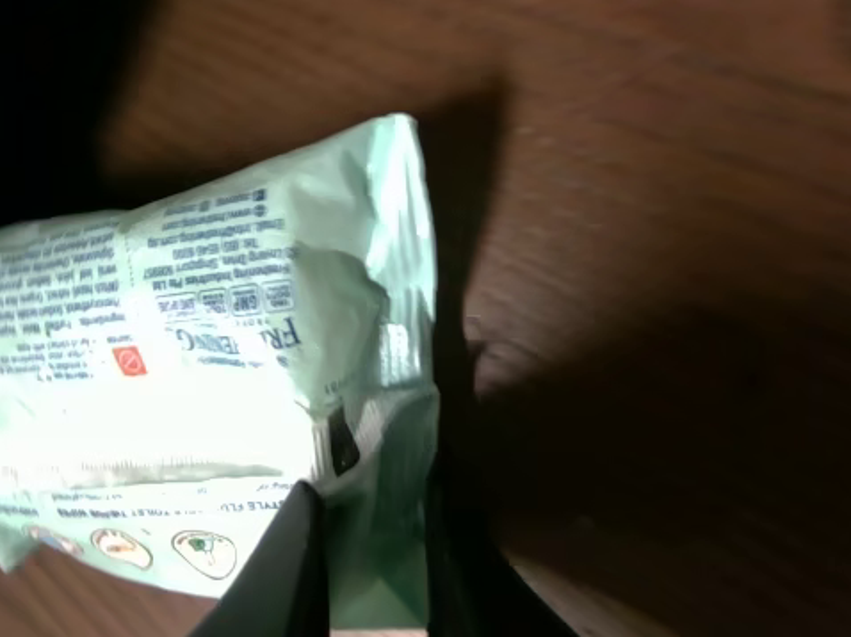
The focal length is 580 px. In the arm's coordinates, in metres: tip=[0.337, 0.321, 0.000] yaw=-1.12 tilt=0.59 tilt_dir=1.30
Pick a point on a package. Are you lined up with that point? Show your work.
Package: pixel (166, 353)
Where the gripper would land: (385, 505)
Gap right in the picture: about -0.025 m
Gap up in the picture: about 0.030 m
Picture right, in the arm's axes = (cos(yaw), sin(yaw)) = (cos(-1.12), sin(-1.12)) = (0.436, -0.900)
Picture up, in the arm's axes = (-sin(yaw), cos(yaw)) = (0.900, 0.436)
Move = gap right * picture right + gap up * picture up = -0.025 * (0.436, -0.900) + 0.030 * (0.900, 0.436) = (0.016, 0.036) m
New position = tip + move = (0.337, 0.321) + (0.016, 0.036) = (0.353, 0.357) m
Length of the move = sqrt(0.016^2 + 0.036^2) = 0.039 m
Lined up (within 0.02 m)? 0.039 >= 0.02, so no
